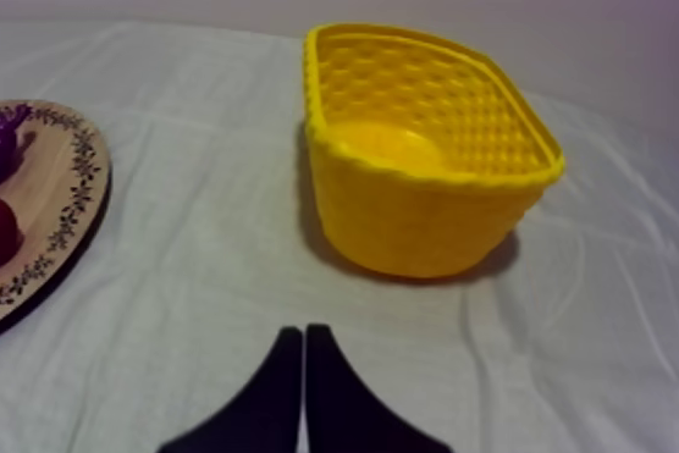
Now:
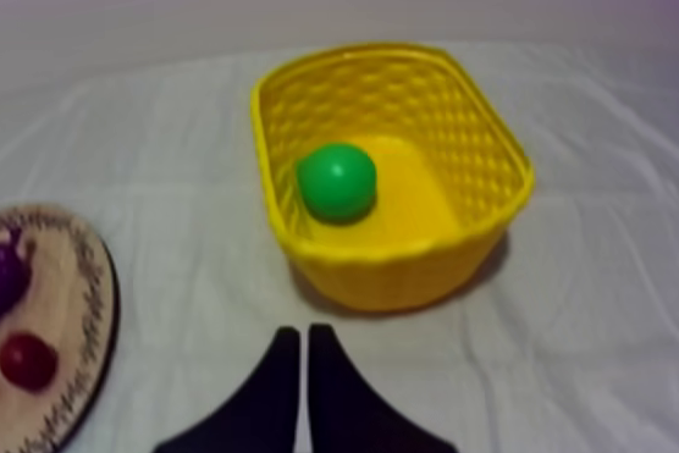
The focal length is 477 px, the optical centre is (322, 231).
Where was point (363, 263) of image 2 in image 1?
[397, 182]
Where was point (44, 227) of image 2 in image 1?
[50, 123]
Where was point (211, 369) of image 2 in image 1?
[190, 289]
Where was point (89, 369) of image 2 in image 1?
[55, 256]
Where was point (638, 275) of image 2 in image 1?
[635, 309]
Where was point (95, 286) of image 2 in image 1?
[87, 182]
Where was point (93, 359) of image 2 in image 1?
[63, 247]
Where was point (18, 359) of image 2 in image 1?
out of view
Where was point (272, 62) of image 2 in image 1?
hidden
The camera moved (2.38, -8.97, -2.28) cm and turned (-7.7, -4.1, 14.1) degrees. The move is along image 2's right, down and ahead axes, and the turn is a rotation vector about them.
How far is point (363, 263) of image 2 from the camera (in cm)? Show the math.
In image 1: (397, 182)
Lens distortion: small
Without the rotation = (397, 182) rotated by (7.7, 4.1, -14.1) degrees = (412, 93)
Parallax in y = 93 - 263 = -170 px
Pixels from centre = 93 - 231 = -138 px
Depth = (focal length * move down - pixels from centre * move ahead) / parallax = (477 * (-8.97) - (-138) * (-2.28)) / (-170) = (-4278.69 - 314.64) / (-170) = -4593.33 / (-170) = 27.0 cm
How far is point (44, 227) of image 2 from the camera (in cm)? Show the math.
In image 1: (50, 123)
Lens distortion: too large to triangulate
Estimated depth ~ 42.7 cm
